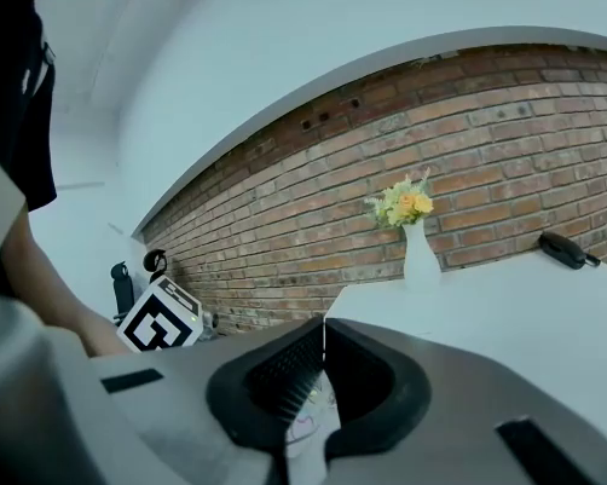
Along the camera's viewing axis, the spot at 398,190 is 39.9cm out.
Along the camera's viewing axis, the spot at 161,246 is 151.1cm out.
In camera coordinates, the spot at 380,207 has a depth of 44.9cm.
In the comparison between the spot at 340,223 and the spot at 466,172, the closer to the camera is the spot at 466,172.
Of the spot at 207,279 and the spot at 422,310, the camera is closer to the spot at 422,310.
